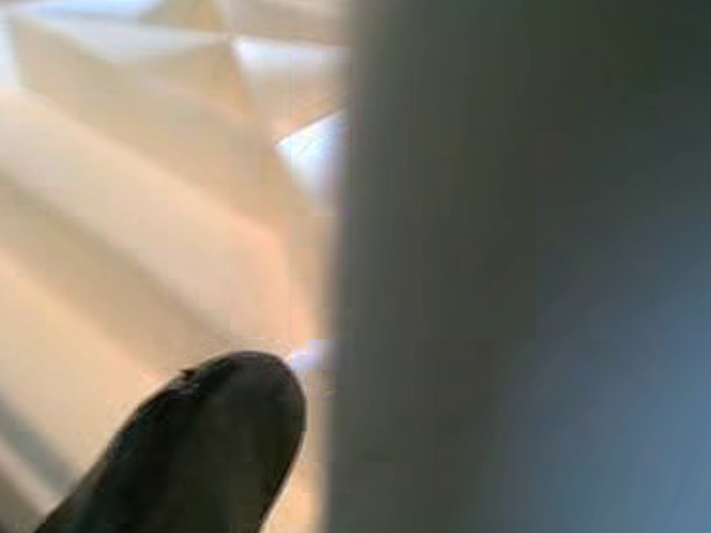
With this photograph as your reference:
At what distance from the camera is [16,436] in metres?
0.149

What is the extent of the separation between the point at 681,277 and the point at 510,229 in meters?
0.012

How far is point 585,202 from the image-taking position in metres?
0.052

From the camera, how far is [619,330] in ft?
0.171

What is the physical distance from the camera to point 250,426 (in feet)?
0.269

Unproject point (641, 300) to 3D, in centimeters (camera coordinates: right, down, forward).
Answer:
(1.9, 0.2, 5.1)

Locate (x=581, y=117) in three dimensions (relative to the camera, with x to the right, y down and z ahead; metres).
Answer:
(0.016, -0.010, 0.052)

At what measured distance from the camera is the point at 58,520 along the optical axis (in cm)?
6.5

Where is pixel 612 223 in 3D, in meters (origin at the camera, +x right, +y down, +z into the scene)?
(0.017, -0.003, 0.051)

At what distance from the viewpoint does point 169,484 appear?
0.069 metres

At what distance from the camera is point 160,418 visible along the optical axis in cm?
7.6

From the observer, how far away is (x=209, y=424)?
77 millimetres

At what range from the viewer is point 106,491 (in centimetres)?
6.7
